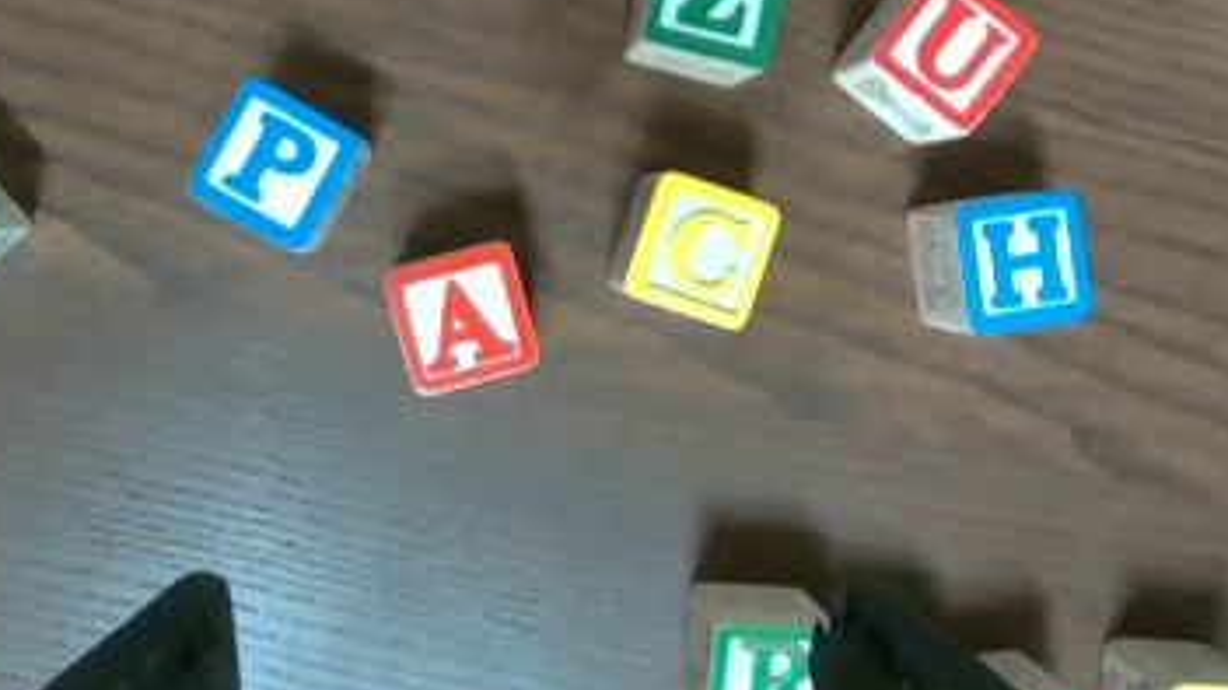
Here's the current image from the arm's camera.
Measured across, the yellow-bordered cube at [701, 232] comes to 33 millimetres.
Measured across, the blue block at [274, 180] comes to 31 millimetres.
